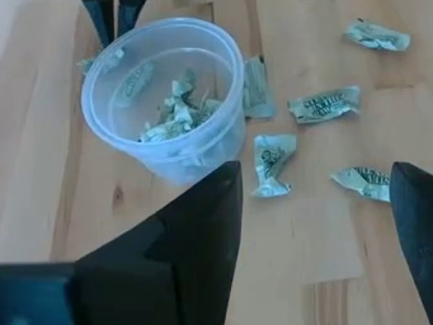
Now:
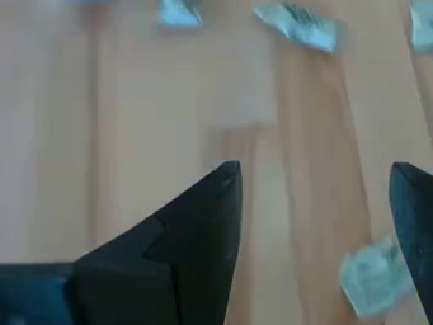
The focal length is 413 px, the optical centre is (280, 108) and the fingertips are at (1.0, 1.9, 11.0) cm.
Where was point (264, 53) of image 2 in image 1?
[345, 214]
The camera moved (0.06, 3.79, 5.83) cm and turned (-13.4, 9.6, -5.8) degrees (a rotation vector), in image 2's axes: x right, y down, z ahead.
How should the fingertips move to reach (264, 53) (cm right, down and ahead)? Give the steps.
Same point in image 1: (345, 214)
Lens distortion: small
With the camera's turn undone = (345, 214) rotated by (13.4, -9.6, 5.8) degrees = (268, 117)
Shift in y = 117 - 53 = 64 px
Pixels from centre = 117 - 108 = 9 px
Depth = (focal length × move down - pixels from centre × move ahead) / shift = (413 × 3.79 - 9 × 5.83) / 64 = (1565.27 - 52.47) / 64 = 1512.8 / 64 = 23.6 cm
Right of the camera = (x - centre x) × depth / focal length = (264 - 280) × 23.6 / 413 = -0.9 cm
Down from the camera = (y - centre y) × depth / focal length = (53 - 108) × 23.6 / 413 = -3.1 cm
Offset = (right, down, depth) - fingertips = (-0.9, -3.1, 23.6) - (1.0, 1.9, 11.0) = (-1.9, -5.0, 12.6) cm
Is that point where the fingertips would close? no
